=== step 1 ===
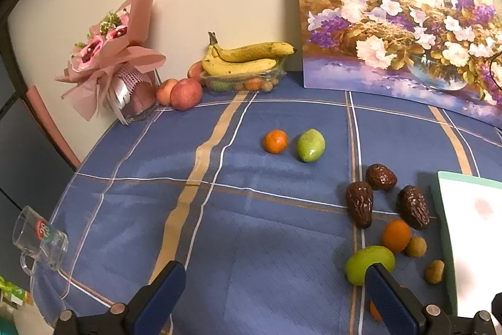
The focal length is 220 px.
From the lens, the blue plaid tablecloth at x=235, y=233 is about 9.6 inches away.
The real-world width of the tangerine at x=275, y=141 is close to 1.5 inches.
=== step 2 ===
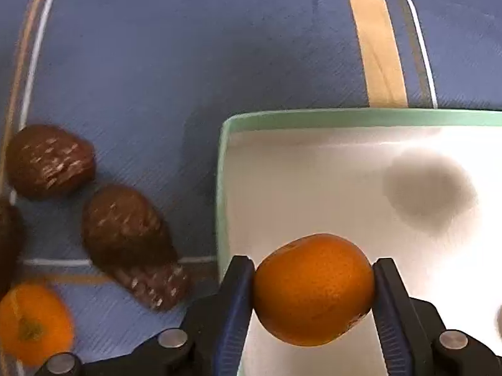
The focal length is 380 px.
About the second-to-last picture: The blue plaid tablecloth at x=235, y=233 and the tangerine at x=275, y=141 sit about 5.4 inches from each other.
